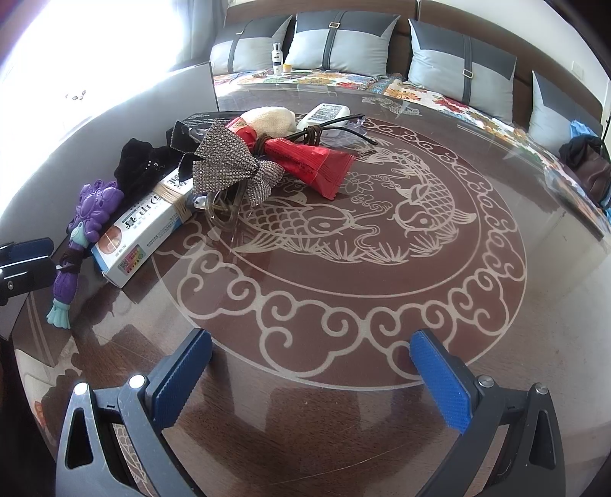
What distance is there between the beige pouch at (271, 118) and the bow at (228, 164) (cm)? Somewhere around 9.3 cm.
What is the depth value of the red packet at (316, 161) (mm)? Estimated at 167 mm.
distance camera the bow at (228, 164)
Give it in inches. Roughly 5.1 in.
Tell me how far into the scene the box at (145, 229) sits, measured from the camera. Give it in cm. Its depth is about 13.4 cm.
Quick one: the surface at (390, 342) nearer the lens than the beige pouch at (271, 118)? Yes
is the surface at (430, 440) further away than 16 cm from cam No
